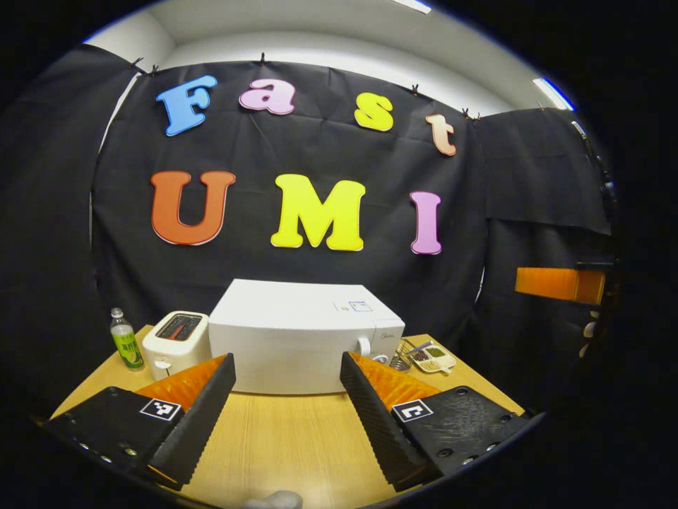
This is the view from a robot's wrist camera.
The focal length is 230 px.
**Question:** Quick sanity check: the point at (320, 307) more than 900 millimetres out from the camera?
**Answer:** No.

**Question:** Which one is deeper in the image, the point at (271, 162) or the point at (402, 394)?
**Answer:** The point at (271, 162).

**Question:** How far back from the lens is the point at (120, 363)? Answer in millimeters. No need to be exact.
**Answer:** 292 millimetres.

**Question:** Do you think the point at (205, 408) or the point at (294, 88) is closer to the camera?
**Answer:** The point at (205, 408).

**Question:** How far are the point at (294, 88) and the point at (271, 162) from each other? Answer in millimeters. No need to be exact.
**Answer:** 396 millimetres.

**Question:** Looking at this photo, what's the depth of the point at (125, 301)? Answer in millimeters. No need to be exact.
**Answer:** 509 millimetres.

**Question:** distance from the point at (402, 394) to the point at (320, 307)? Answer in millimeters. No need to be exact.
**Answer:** 370 millimetres.

